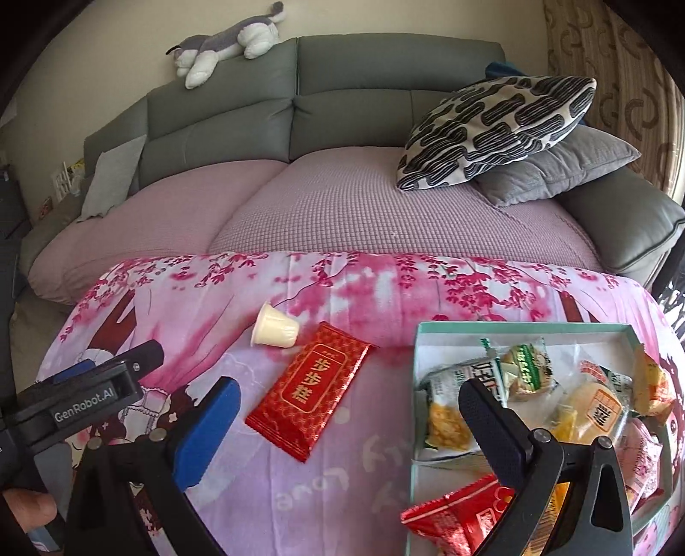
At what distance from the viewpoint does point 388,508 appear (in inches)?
5.37

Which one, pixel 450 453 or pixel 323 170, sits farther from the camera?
pixel 323 170

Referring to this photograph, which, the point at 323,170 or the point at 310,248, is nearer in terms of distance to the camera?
the point at 310,248

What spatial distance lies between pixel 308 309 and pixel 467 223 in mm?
268

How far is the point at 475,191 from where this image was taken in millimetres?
400

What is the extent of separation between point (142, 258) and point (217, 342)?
1.043 ft

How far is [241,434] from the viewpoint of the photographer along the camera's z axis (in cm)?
17.8

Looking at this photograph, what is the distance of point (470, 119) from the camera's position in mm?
327

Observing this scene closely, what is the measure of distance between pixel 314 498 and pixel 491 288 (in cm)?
26.6

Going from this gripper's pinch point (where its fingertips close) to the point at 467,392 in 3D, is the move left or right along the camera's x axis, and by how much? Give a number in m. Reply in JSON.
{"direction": "right", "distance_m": 0.048}

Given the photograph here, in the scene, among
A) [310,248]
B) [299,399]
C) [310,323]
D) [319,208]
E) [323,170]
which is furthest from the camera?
[323,170]

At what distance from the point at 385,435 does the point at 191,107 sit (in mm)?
1218

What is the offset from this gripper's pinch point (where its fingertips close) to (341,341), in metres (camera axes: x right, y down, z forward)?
(-0.006, -0.003, 0.096)

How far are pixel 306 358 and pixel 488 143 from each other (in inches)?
16.04

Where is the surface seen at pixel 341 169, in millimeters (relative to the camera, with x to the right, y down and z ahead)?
(-14, -294, 532)

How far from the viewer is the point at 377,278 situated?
28.6cm

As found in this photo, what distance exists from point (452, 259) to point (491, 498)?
26.5 centimetres

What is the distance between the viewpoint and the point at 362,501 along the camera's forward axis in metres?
0.141

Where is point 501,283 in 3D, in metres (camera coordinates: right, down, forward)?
(0.178, -0.022, 0.267)

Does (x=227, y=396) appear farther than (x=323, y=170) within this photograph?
No

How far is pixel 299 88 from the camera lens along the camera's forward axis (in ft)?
2.349

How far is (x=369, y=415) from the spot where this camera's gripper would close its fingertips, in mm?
78

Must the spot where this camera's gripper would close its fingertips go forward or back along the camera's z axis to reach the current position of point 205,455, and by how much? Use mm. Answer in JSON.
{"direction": "back", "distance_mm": 59}

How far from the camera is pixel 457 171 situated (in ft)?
1.239

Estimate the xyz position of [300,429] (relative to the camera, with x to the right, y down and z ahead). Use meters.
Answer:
(-0.034, 0.094, 0.176)

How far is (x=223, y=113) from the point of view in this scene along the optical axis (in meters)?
0.727

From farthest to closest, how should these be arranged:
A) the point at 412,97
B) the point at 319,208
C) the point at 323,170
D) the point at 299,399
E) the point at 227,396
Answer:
1. the point at 412,97
2. the point at 323,170
3. the point at 319,208
4. the point at 299,399
5. the point at 227,396
